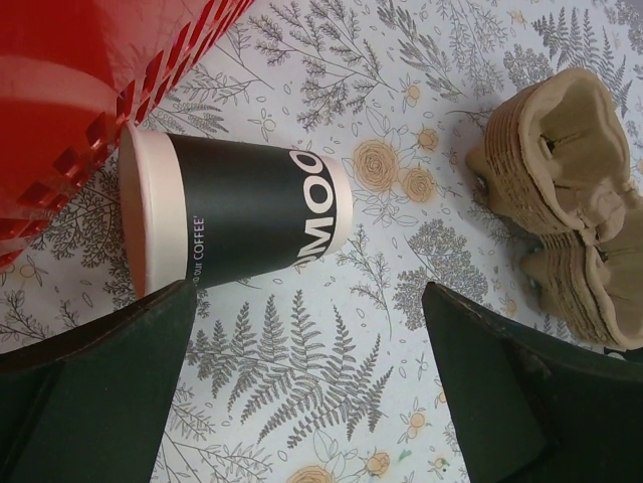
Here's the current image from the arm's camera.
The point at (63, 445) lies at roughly 7.2 centimeters from the camera.
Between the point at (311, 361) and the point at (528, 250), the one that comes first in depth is the point at (311, 361).
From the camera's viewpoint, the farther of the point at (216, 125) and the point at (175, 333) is the point at (216, 125).
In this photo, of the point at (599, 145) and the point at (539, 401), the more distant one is the point at (599, 145).
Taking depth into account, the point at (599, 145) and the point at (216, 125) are 28.7 centimeters apart.
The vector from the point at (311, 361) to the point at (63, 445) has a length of 20.8 centimeters.
